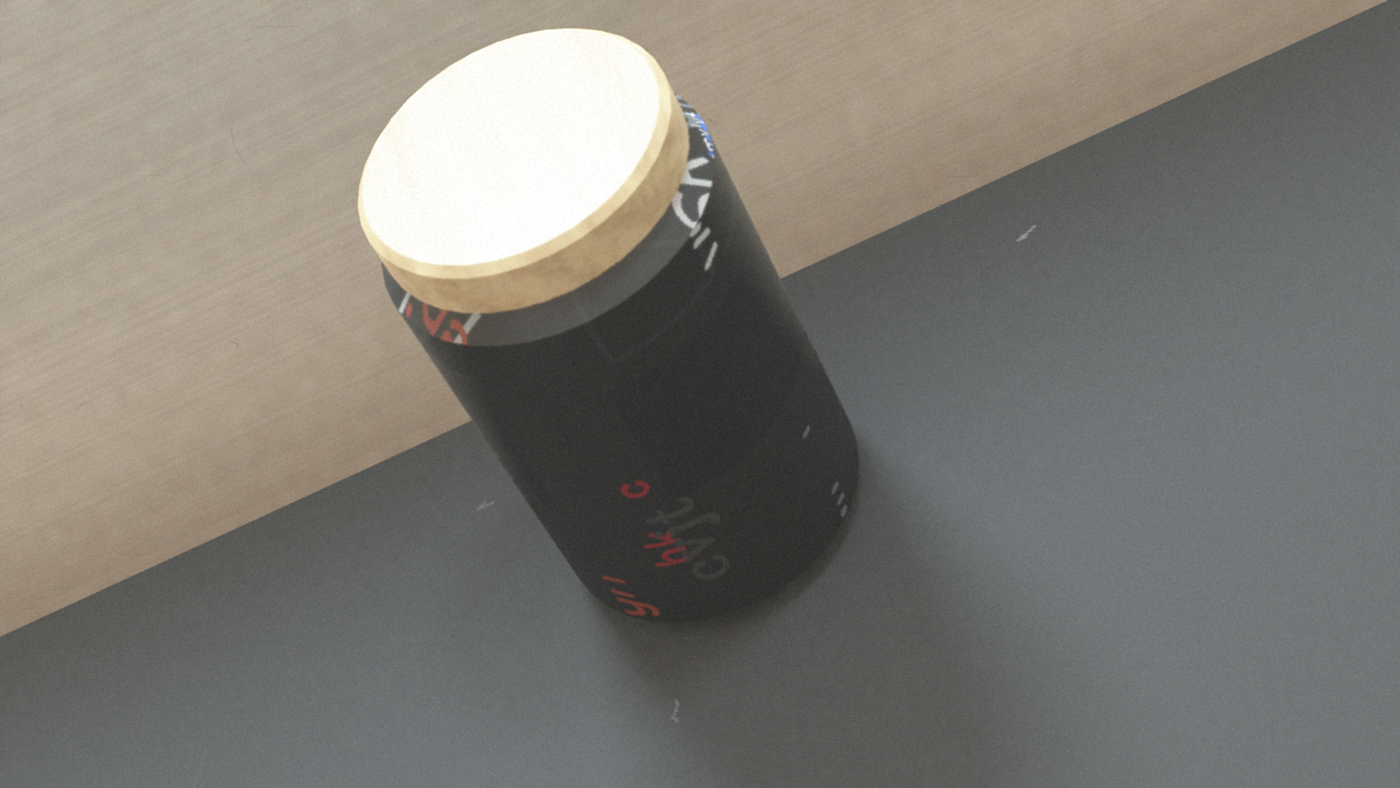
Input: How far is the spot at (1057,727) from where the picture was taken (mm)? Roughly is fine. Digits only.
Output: 522
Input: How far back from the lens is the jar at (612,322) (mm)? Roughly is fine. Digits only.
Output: 491
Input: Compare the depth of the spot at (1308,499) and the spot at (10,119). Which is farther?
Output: spot at (10,119)
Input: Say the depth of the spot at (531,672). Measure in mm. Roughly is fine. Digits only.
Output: 583
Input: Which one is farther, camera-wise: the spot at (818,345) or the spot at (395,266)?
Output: spot at (818,345)
